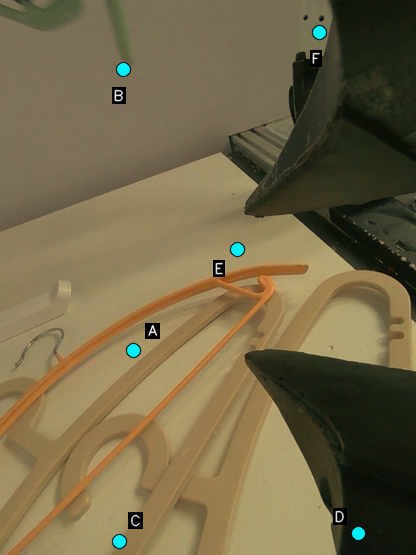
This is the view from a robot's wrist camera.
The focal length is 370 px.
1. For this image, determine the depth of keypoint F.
39.8 centimeters
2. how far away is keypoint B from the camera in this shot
64.7 centimeters
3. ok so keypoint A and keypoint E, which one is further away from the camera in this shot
keypoint E
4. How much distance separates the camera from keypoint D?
4.5 centimeters
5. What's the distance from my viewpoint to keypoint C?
22.4 centimeters
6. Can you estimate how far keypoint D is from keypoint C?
23.3 centimeters
